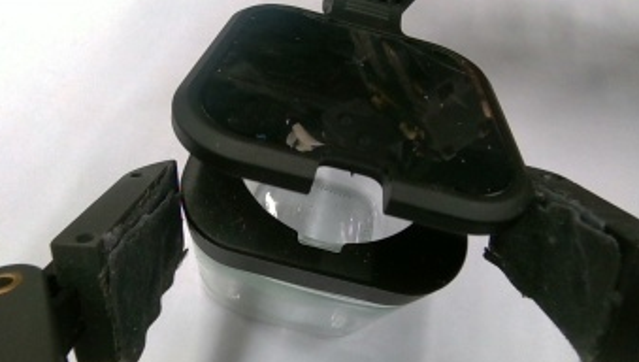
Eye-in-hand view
Distance of point (460,100) relative to point (342,93) (cm)? Reply in plain English.
I get 2.6 cm.
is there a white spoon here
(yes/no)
no
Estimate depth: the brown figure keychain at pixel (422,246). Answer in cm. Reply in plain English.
I don't see the brown figure keychain anywhere in the frame.
How much distance separates the camera from the hinged black lid at pixel (347,108) (cm)? Reply in plain English.
8.1 cm or so.
